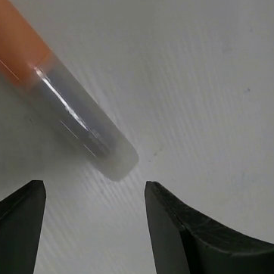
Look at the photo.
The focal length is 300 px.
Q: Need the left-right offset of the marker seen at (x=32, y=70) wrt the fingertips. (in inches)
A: About 1.0 inches left, I think.
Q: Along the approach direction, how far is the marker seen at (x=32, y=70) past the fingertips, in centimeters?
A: Close to 2.5 centimeters.
